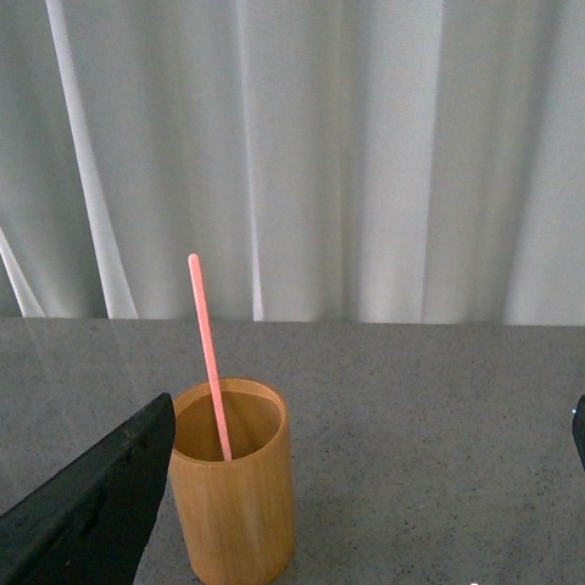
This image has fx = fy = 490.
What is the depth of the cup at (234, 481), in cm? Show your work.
True span ≈ 7.4 cm
Endpoints: (173, 485), (291, 478)
Apparent span = √((291 - 173)² + (485 - 478)²) = 118 px
Depth = focal length × true span / apparent span = 490 × 7.4 / 118 = 30.7 cm
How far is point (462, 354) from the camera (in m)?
0.584
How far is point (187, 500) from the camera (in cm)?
29.9
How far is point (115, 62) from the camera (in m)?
0.494
